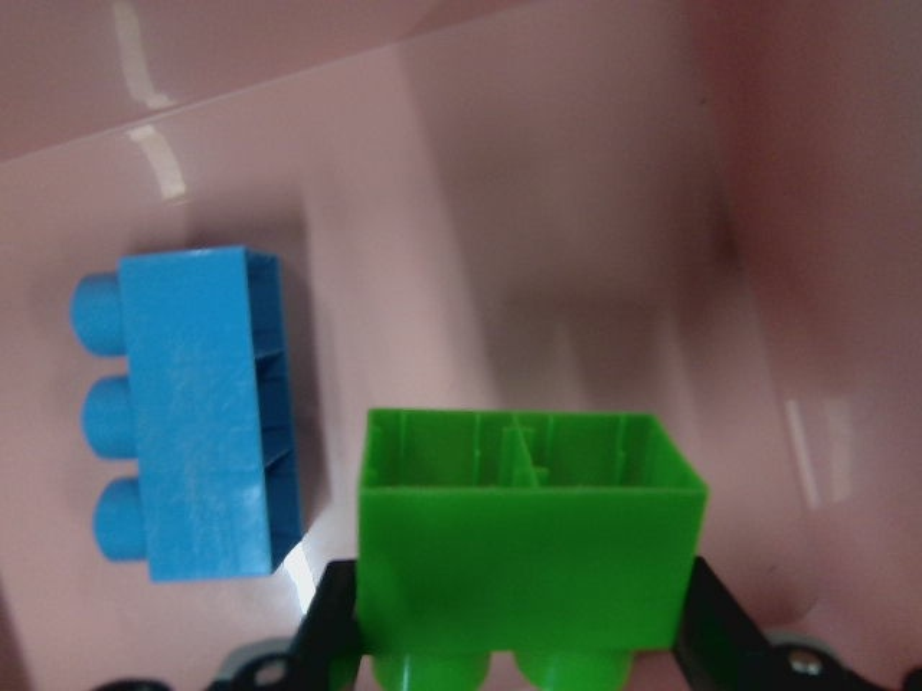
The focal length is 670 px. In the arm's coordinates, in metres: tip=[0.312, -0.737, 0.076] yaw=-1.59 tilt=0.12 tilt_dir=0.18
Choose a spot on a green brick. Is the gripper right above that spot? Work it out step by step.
Green brick: pixel (526, 540)
Spot straight below the gripper: (513, 588)
Error right in the picture: about 0.002 m
Error up in the picture: about 0.020 m
Picture right, in the arm's axes = (cos(yaw), sin(yaw)) = (cos(-1.59), sin(-1.59)) = (-0.019, -1.000)
Picture up, in the arm's axes = (-sin(yaw), cos(yaw)) = (1.000, -0.019)
Move = error right * picture right + error up * picture up = 0.002 * (-0.019, -1.000) + 0.020 * (1.000, -0.019) = (0.020, -0.002) m
Goal = tip + move = (0.312, -0.737) + (0.020, -0.002) = (0.332, -0.739) m
Length of the move = sqrt(0.020^2 + (-0.002)^2) = 0.02010 m
Lined up (within 0.02 m)? 0.02010 >= 0.02, so no
